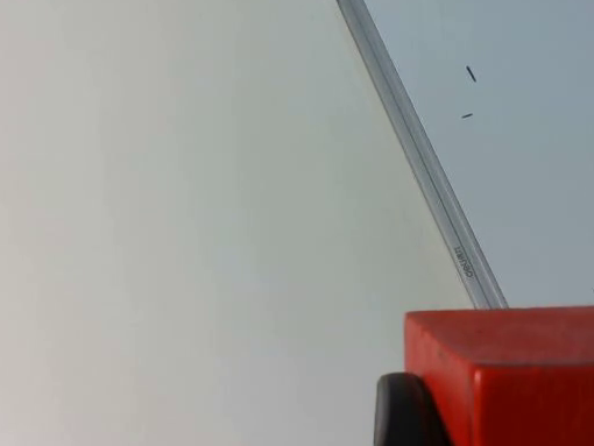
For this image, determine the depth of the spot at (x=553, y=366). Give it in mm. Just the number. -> 95
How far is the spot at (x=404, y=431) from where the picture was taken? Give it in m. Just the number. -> 0.092
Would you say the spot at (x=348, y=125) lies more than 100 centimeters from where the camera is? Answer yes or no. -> No.
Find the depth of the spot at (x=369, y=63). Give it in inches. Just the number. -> 20.9
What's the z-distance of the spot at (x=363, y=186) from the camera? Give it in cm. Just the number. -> 48.3
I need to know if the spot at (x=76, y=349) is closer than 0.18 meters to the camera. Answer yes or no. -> No.
